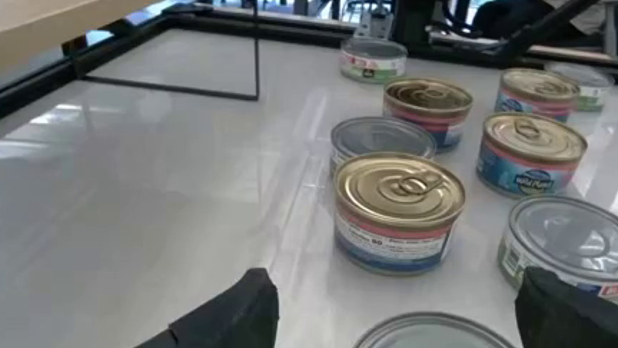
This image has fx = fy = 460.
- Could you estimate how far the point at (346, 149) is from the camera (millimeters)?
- 372 millimeters
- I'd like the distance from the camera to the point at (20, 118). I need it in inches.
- 18.7 inches
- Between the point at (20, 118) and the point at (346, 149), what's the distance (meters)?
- 0.323 meters
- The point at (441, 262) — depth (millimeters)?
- 312 millimeters
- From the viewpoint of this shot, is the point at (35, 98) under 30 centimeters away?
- no
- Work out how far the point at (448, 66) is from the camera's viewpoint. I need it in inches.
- 27.2 inches
